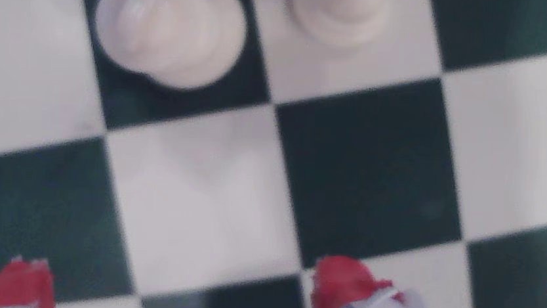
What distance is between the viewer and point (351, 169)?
172 mm

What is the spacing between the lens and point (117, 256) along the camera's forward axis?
6.94 inches

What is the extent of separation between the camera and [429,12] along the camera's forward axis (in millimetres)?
167

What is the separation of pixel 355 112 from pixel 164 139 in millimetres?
41

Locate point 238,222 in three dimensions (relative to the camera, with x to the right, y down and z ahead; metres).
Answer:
(-0.007, 0.015, 0.174)

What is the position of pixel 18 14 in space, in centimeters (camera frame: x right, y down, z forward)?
(-5.6, -3.1, 17.0)

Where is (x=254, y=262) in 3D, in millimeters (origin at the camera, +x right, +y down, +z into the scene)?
(-4, 24, 175)

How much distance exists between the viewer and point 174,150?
0.173 meters

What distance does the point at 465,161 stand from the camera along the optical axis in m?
0.171

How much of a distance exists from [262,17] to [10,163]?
0.213ft

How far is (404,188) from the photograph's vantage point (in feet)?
0.565

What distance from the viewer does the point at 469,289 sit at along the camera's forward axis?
0.175m

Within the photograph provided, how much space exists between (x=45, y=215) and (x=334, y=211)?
0.064 m

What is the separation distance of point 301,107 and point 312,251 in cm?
3.1

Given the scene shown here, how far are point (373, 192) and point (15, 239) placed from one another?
8.1 cm

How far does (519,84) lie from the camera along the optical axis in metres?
0.169

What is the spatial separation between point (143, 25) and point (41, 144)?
50 mm

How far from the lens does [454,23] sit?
16.8cm
